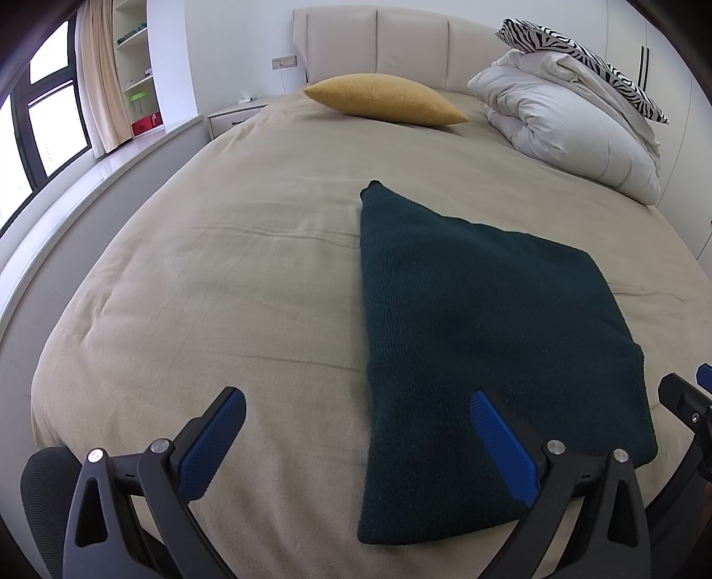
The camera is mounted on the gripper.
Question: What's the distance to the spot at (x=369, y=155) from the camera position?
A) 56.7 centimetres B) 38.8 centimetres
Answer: B) 38.8 centimetres

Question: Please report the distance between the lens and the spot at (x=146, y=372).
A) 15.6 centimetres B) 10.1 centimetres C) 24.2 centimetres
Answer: A) 15.6 centimetres

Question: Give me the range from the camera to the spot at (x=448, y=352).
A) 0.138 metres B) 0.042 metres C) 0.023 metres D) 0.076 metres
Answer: A) 0.138 metres

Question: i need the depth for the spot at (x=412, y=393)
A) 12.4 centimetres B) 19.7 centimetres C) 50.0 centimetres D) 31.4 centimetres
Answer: A) 12.4 centimetres

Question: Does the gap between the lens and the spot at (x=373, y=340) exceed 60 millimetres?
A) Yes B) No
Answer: A) Yes

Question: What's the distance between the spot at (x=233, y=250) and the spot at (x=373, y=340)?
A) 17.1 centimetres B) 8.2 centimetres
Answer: A) 17.1 centimetres

